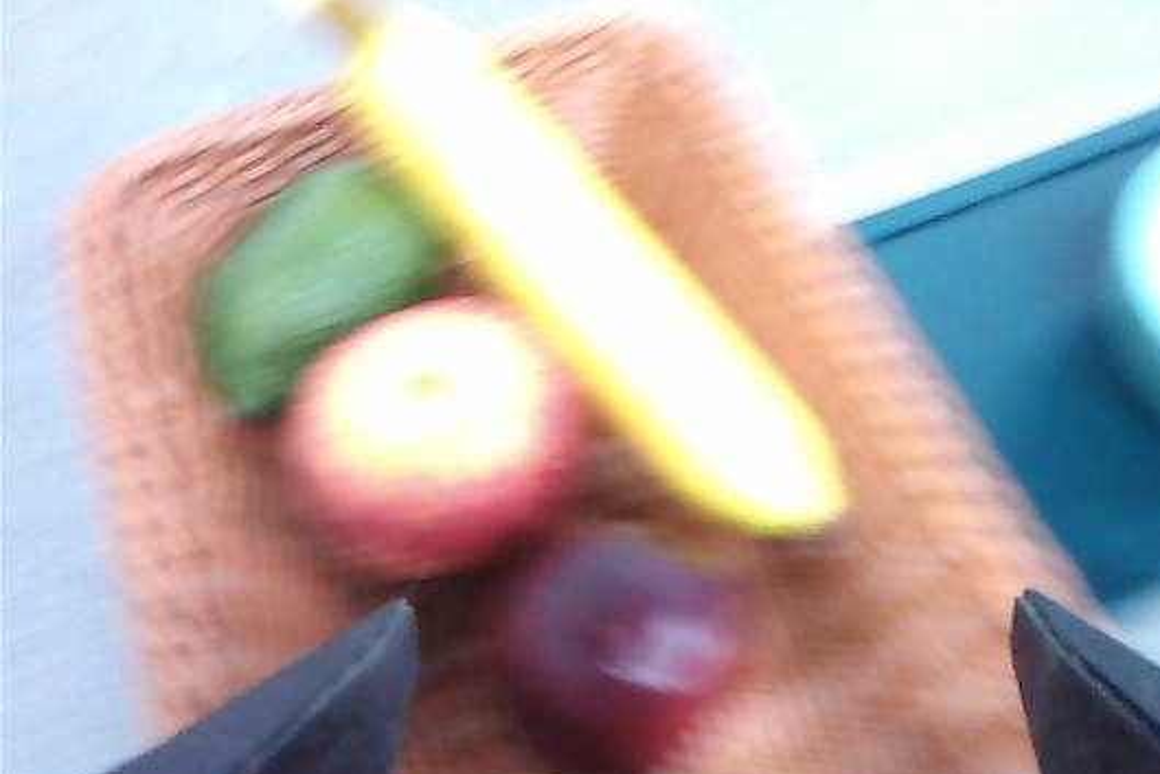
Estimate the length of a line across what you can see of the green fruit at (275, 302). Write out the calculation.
Physical size ≈ 7.2 cm
Edge pixels: (202, 359), (409, 200)
Apparent size = √((409 − 202)² + (359 − 200)²) = 261 px
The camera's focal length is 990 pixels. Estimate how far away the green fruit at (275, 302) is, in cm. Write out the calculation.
Distance = focal length × physical size ÷ apparent size = 990 × 7.2 ÷ 261 = 27.3 cm
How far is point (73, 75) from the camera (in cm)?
38.9
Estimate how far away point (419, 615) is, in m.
0.282
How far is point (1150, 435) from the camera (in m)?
0.329
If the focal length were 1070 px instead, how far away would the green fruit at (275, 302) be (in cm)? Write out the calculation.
Distance = focal length × physical size ÷ apparent size = 1070 × 7.2 ÷ 261 = 29.5 cm
